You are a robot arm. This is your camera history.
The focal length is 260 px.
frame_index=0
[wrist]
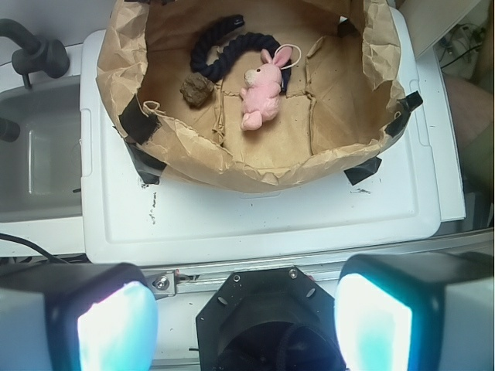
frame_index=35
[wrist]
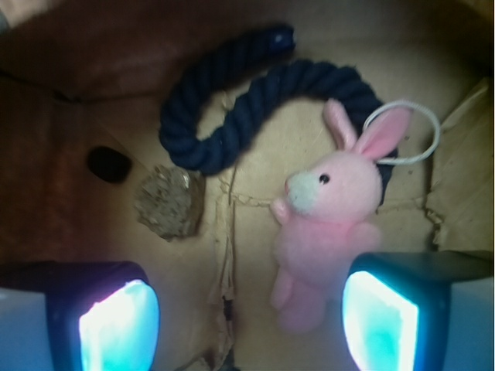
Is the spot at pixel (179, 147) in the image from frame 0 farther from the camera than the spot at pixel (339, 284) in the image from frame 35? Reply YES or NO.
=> YES.
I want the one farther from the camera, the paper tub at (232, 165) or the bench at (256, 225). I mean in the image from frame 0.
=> The bench.
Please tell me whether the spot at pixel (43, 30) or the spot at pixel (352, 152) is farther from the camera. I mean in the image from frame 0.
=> The spot at pixel (43, 30).
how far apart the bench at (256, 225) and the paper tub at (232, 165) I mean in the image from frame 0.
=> 13.7 centimetres.
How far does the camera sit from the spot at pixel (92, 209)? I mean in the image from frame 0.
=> 28.9 centimetres.
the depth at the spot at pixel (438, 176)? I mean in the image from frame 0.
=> 28.1 centimetres.
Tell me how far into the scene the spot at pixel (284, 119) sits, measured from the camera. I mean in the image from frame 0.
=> 29.7 centimetres.
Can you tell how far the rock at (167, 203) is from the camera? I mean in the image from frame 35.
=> 11.4 centimetres.
